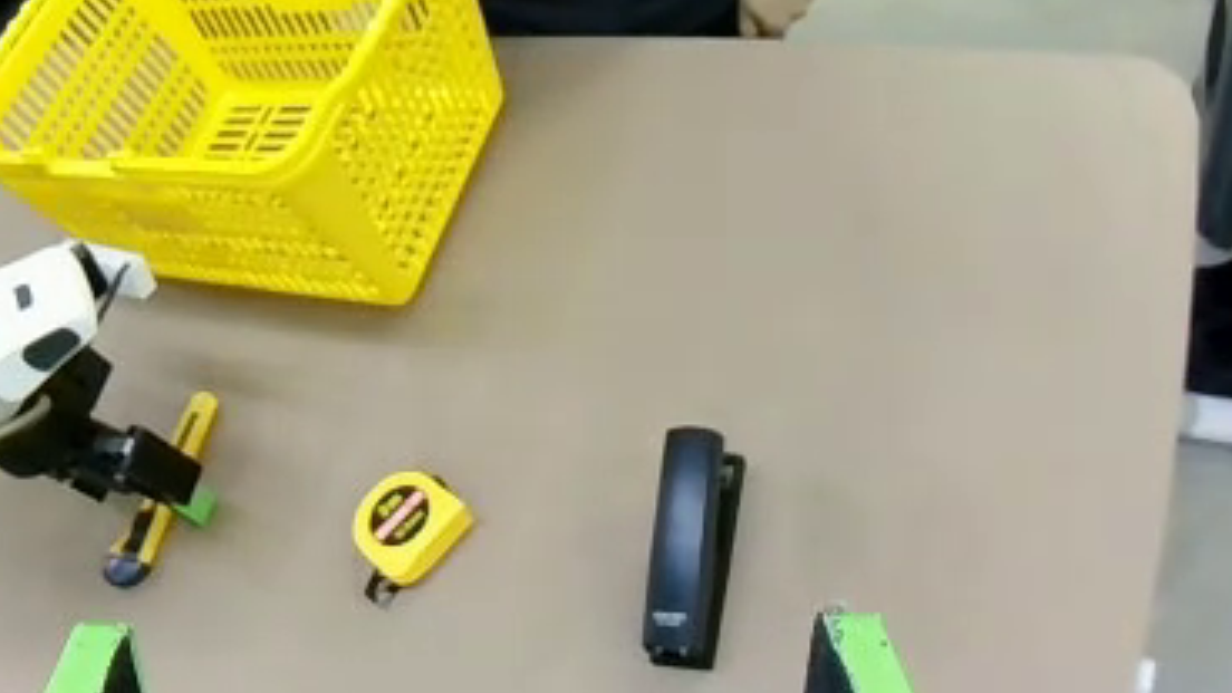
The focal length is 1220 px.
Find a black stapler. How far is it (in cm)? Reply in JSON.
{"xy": [691, 550], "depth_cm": 57.4}
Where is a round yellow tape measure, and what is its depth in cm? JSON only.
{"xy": [410, 520], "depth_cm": 67.8}
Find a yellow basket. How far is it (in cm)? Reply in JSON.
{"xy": [242, 88], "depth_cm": 100.2}
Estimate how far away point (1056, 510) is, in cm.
54.9
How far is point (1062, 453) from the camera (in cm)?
56.4
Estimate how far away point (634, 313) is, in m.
0.72
